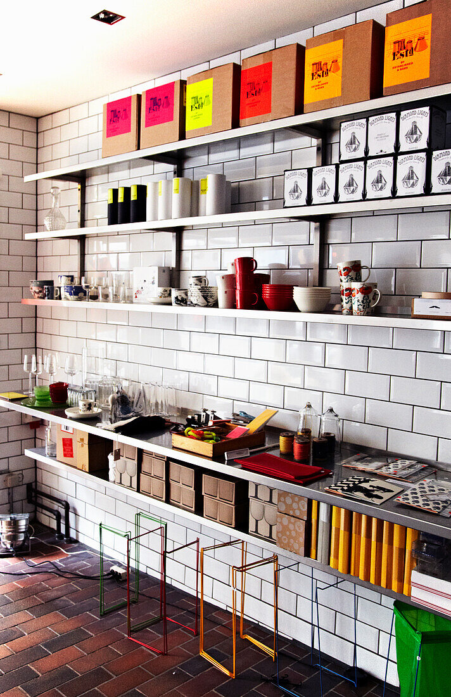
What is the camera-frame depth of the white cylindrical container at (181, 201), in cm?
285.2
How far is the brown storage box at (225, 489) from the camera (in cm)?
249.0
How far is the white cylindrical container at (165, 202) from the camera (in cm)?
293.4
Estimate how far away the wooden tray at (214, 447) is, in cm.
251.2
